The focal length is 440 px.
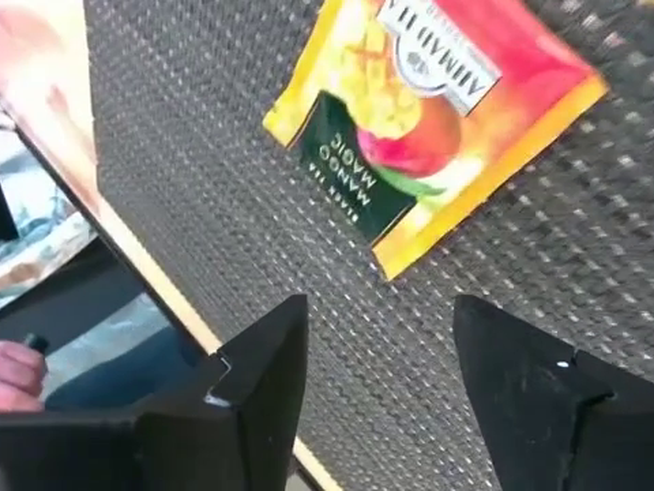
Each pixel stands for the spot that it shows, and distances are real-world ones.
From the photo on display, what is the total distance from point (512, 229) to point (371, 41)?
0.193 feet

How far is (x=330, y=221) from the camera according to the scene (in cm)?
15.5

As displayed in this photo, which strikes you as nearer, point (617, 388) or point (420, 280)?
point (617, 388)

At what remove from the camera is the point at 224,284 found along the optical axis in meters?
0.237

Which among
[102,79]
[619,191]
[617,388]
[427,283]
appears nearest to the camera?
[617,388]

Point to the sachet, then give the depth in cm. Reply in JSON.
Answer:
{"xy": [432, 116], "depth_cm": 10.7}

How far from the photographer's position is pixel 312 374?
0.214 metres

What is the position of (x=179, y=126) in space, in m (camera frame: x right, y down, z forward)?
(-0.065, -0.053, 0.198)

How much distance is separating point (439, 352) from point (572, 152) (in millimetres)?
79

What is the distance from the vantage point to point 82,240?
6.266 feet

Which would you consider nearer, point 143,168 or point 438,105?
point 438,105

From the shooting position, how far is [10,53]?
12.24 inches

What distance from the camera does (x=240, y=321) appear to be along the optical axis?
24.5 centimetres

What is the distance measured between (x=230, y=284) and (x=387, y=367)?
9.9 cm

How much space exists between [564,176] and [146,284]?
0.307m

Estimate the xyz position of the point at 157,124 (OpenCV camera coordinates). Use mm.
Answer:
(-80, -57, 212)

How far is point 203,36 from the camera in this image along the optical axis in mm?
158

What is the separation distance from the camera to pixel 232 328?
0.256 m
